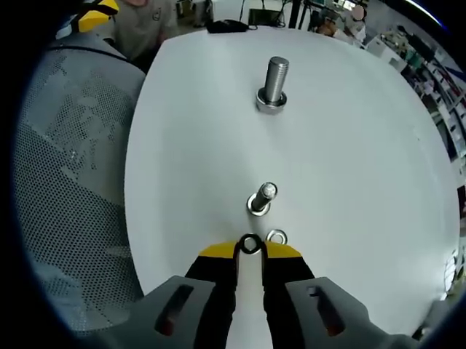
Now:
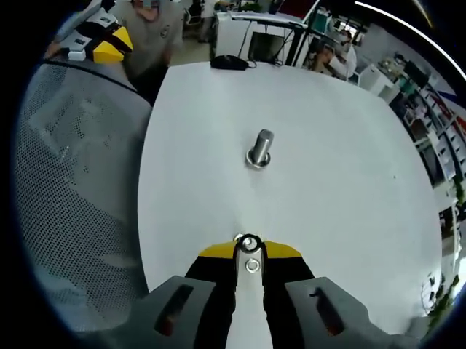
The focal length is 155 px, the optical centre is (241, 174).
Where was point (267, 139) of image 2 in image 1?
[281, 65]
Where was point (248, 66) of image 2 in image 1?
[248, 28]
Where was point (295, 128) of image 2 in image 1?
[310, 76]
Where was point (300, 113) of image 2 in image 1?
[312, 64]
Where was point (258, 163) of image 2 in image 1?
[273, 103]
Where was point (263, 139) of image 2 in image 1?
[275, 64]
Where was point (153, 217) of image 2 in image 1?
[141, 184]
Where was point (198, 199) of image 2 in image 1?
[196, 154]
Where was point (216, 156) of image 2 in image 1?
[218, 104]
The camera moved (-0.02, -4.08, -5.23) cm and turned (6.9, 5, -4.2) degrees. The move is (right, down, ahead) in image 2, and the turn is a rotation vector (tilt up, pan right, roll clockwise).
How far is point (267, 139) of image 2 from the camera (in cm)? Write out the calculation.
Match in image 1: (281, 65)
Lens distortion: too large to triangulate
Estimated depth ≈ 17.8 cm
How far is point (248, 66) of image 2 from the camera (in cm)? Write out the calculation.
Match in image 1: (248, 28)
Lens distortion: too large to triangulate
Estimated depth ≈ 39.4 cm
